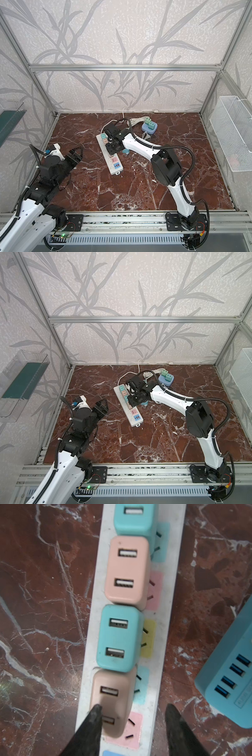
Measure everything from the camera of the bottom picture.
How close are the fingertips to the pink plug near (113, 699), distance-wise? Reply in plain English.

Straight-line range from the fingertips to the pink plug near (113, 699): 1.3 cm.

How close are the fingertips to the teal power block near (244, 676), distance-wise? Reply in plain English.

Straight-line range from the fingertips to the teal power block near (244, 676): 10.4 cm.

